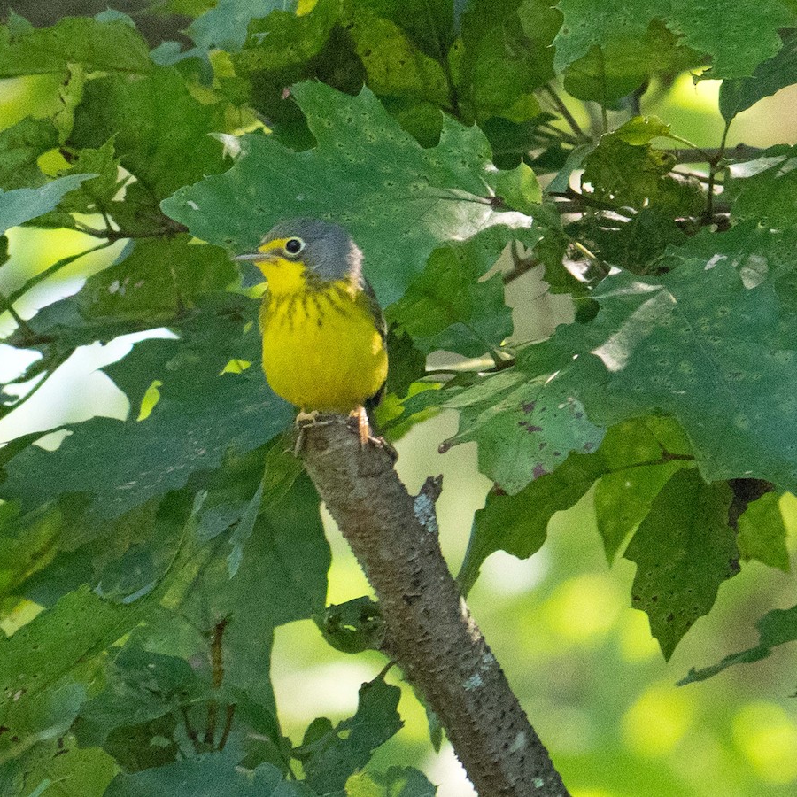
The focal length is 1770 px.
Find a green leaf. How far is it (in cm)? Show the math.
Pixel: (352, 188)
Endpoints: (165, 201), (528, 217)
Apparent size = sqrt((528 - 165)**2 + (217 - 201)**2) = 363 px
Actual size ~ 10.5 cm
Distance from the camera = focal length * actual size / apparent size = 1770 * 10.5 / 363 = 51.2 cm
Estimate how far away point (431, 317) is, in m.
0.54
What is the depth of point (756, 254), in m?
0.51
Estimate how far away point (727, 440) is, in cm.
44.9
